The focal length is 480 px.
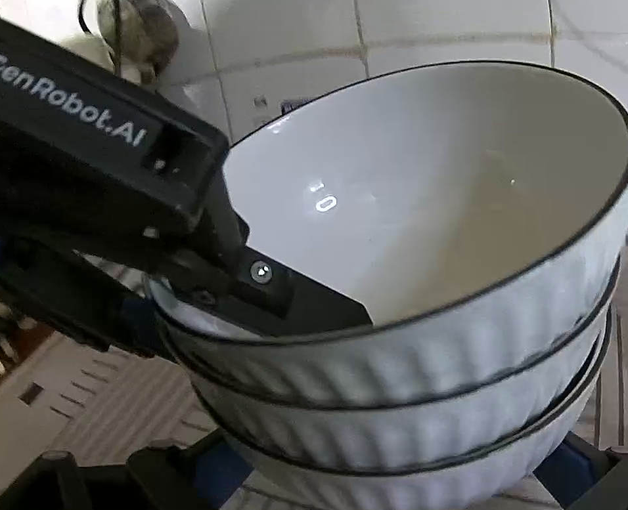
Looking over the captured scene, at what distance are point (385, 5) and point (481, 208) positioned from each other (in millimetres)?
290

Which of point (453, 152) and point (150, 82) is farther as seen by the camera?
point (150, 82)

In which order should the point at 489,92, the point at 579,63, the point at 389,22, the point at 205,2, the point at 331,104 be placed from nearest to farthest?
the point at 489,92
the point at 331,104
the point at 579,63
the point at 389,22
the point at 205,2

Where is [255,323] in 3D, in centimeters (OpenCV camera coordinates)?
(-1.2, 1.4, 10.0)

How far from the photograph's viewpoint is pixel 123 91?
0.221ft

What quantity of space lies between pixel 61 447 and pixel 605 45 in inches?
17.53

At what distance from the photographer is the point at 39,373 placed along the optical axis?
11.70 inches

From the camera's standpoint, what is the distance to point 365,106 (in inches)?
5.84

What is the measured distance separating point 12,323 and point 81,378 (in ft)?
0.354

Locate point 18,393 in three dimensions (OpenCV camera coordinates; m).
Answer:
(-0.208, 0.086, 0.285)

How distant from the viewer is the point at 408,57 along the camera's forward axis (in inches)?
14.66

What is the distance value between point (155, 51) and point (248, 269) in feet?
1.296

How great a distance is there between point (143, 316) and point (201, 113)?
382 mm

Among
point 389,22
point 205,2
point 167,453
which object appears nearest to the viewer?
point 167,453

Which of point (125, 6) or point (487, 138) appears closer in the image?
point (487, 138)

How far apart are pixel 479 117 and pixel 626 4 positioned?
0.265 metres

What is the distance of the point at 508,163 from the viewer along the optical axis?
5.09 inches

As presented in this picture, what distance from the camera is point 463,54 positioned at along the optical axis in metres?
0.351

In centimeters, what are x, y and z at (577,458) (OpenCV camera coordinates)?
(5.4, 4.1, 8.4)

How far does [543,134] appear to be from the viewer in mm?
117

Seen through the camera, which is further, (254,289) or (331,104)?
(331,104)

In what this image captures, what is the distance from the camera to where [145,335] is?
14.8 centimetres

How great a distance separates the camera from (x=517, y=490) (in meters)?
0.153
